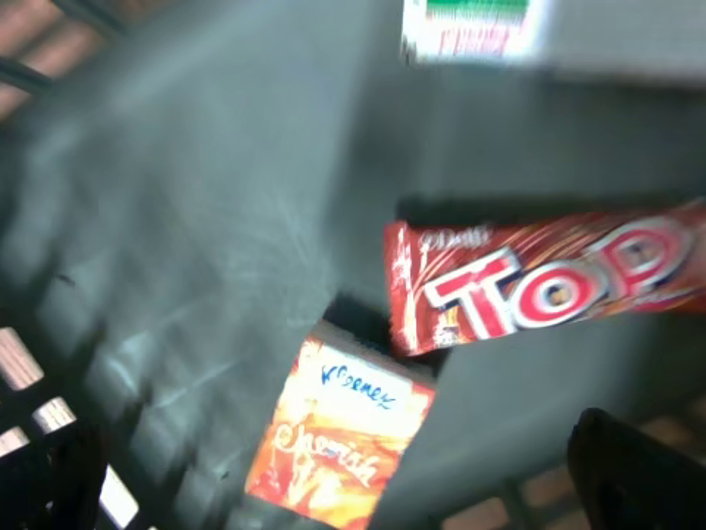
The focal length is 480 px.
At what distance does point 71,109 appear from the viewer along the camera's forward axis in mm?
187

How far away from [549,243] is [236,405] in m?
0.147

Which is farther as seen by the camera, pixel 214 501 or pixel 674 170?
pixel 214 501

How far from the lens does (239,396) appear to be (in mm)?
212

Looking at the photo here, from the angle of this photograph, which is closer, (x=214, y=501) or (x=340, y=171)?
(x=340, y=171)

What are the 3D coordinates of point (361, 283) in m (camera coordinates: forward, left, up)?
(0.200, -0.003, -0.008)

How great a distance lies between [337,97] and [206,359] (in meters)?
0.124

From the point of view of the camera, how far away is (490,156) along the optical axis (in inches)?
7.39

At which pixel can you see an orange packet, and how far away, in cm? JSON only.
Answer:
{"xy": [337, 440], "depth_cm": 18.1}

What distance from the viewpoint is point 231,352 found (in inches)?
8.21

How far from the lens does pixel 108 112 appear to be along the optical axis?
18.9 centimetres

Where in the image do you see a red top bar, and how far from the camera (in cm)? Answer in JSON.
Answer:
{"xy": [586, 280], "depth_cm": 17.1}

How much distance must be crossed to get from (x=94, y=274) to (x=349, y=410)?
12.4 centimetres

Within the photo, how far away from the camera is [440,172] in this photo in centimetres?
19.0

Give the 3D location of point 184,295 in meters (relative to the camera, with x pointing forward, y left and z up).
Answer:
(0.204, 0.073, -0.013)

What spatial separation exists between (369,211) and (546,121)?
0.247 feet

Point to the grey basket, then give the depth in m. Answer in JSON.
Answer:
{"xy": [189, 221], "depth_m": 0.198}

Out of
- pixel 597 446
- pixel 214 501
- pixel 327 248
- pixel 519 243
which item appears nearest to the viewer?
pixel 597 446

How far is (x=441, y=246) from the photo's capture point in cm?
17.6

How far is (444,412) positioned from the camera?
207 millimetres
